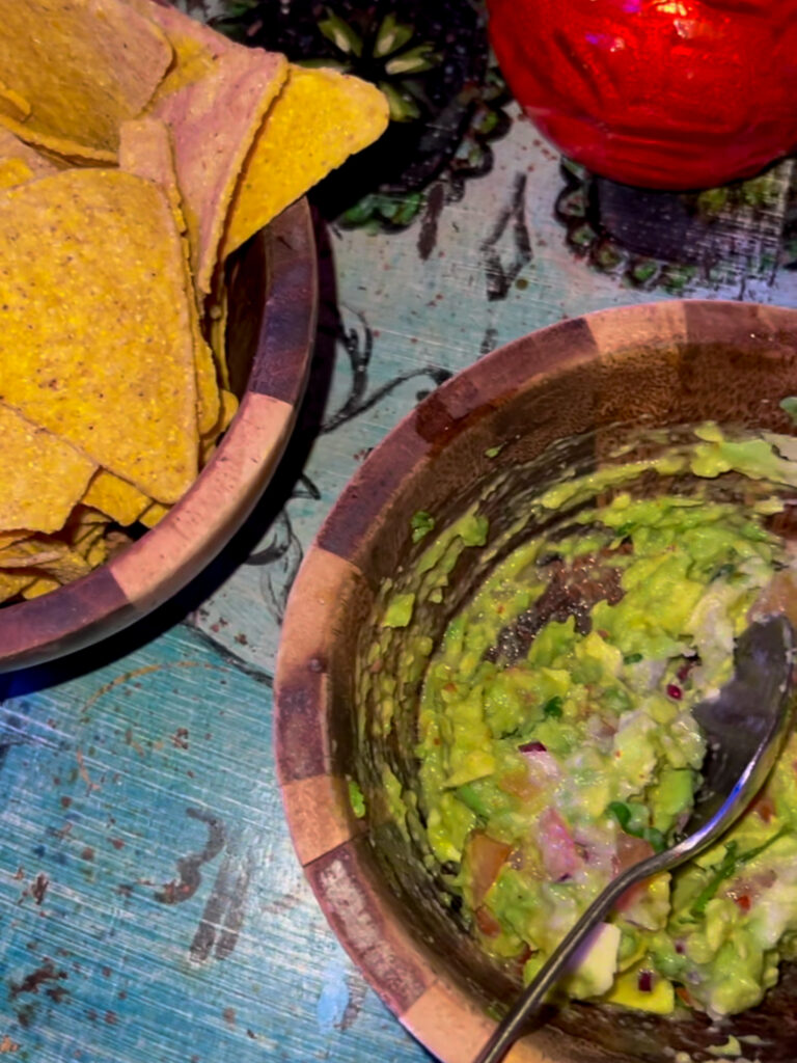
What's the camera's distance to the diced tomato near (485,862) in mm? No need to be exact.
=> 314 millimetres
From where this photo was taken, how far away is the tortilla chip near (158,169) in mm? No need to be exact.
=> 304 millimetres
